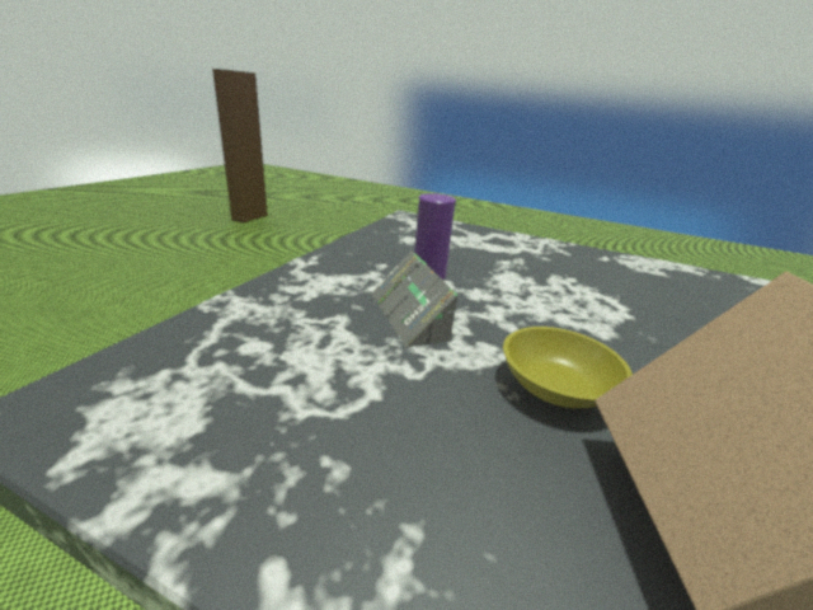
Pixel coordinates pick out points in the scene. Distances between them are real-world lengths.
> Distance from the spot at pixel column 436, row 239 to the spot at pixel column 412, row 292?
7.6 centimetres
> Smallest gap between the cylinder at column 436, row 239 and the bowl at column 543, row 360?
12.8 centimetres
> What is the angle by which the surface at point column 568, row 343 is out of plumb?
31 deg
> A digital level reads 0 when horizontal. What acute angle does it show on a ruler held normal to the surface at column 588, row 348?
29 deg
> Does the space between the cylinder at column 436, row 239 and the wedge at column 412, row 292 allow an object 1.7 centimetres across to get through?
Yes
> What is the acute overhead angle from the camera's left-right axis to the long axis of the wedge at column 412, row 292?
70 deg
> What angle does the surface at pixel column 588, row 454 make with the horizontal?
0 deg
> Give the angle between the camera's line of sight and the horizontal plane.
27 deg
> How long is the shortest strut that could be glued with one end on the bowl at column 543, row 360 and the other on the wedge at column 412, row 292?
4.1 centimetres
